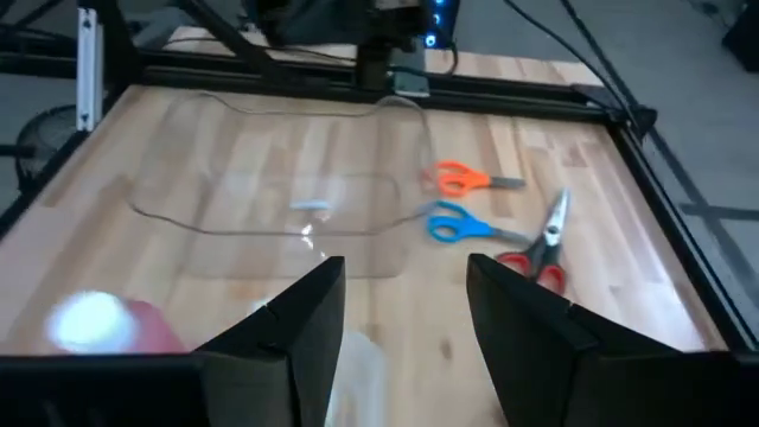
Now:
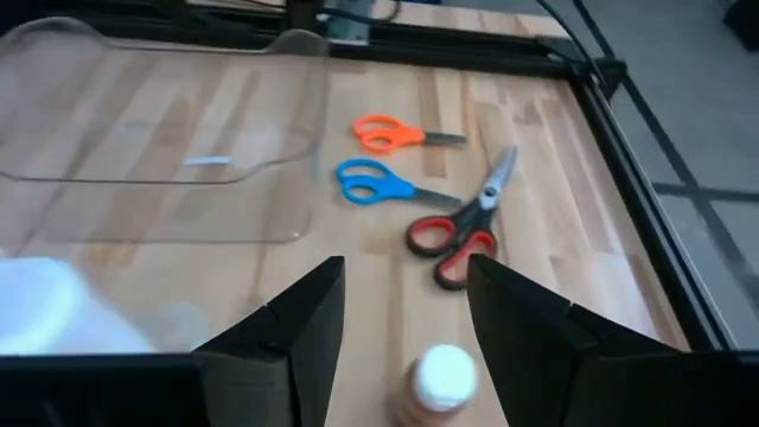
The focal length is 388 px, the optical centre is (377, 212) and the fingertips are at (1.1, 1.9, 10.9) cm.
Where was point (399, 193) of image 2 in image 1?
[477, 232]
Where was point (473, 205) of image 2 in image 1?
[540, 242]
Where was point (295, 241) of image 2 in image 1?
[396, 276]
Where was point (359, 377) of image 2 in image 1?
[469, 393]
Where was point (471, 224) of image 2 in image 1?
[541, 259]
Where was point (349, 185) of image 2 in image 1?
[434, 225]
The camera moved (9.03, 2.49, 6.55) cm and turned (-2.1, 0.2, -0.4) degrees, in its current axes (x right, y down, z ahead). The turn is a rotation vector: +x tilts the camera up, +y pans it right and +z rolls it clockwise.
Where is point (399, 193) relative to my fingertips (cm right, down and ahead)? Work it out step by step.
Match in image 1: (477, 232)
Lens distortion: small
Without the rotation = (477, 232) rotated by (2.1, -0.2, 0.4) degrees = (475, 218)
Parallax in x = 475 − 399 = 76 px
Pixels from centre = 475 − 377 = 98 px
Depth = (focal length × move right − pixels from centre × move ahead) ÷ parallax = (388 × 9.03 − 98 × 6.55) ÷ 76 = (3503.64 − 641.9) ÷ 76 = 2861.74 ÷ 76 = 37.7 cm
Right of the camera = (x − centre x) × depth ÷ focal length = (399 − 377) × 37.7 ÷ 388 = 2.1 cm
Down from the camera = (y − centre y) × depth ÷ focal length = (193 − 212) × 37.7 ÷ 388 = -1.8 cm
Offset = (right, down, depth) − fingertips = (2.1, -1.8, 37.7) − (1.1, 1.9, 10.9) = (1.0, -3.7, 26.8) cm
Between the fingers? no
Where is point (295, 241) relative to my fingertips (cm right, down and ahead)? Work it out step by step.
Match in image 1: (396, 276)
Lens distortion: small
Without the rotation = (396, 276) rotated by (2.1, -0.2, 0.4) degrees = (394, 262)
Parallax in x = 394 − 295 = 99 px
Pixels from centre = 394 − 377 = 17 px
Depth = (focal length × move right − pixels from centre × move ahead) ÷ parallax = (388 × 9.03 − 17 × 6.55) ÷ 99 = (3503.64 − 111.35) ÷ 99 = 3392.29 ÷ 99 = 34.3 cm
Right of the camera = (x − centre x) × depth ÷ focal length = (295 − 377) × 34.3 ÷ 388 = -7.2 cm
Down from the camera = (y − centre y) × depth ÷ focal length = (241 − 212) × 34.3 ÷ 388 = 2.6 cm
Offset = (right, down, depth) − fingertips = (-7.2, 2.6, 34.3) − (1.1, 1.9, 10.9) = (-8.3, 0.7, 23.4) cm
Between the fingers? no
